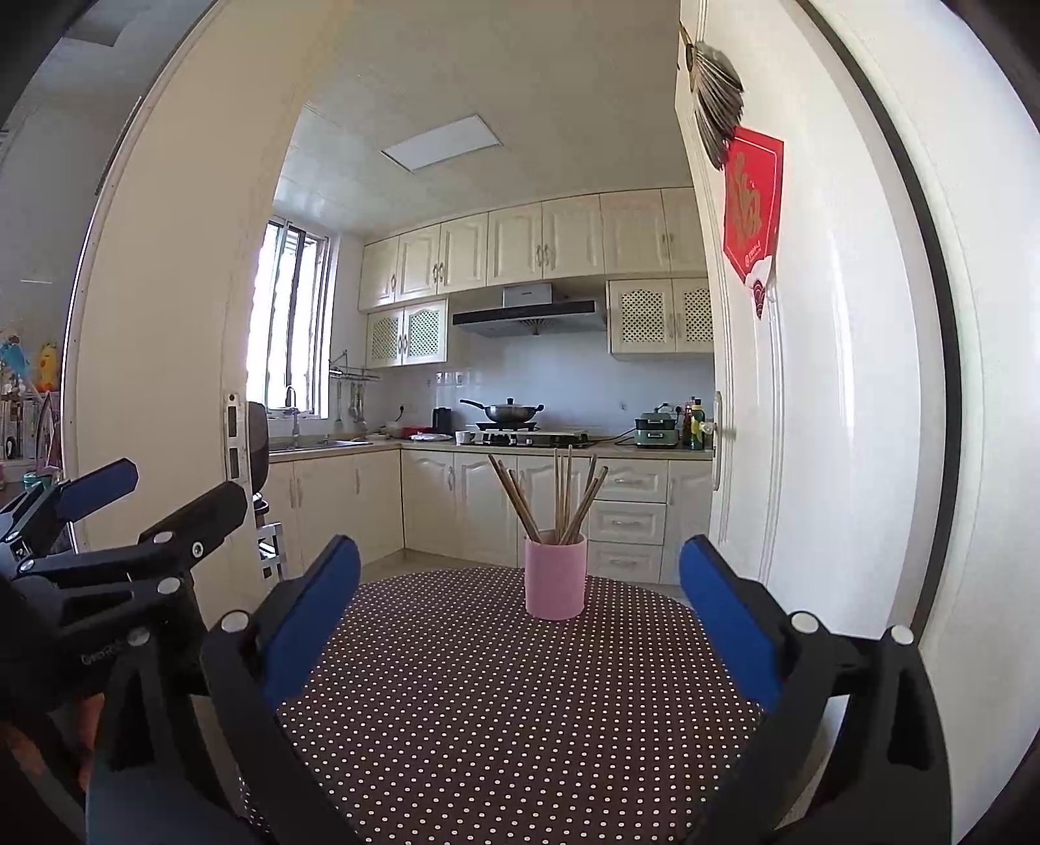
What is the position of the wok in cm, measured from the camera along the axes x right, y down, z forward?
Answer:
[-6.7, -5.4, 241.8]
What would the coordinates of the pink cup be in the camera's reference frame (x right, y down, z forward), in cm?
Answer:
[4.4, 18.2, 47.7]
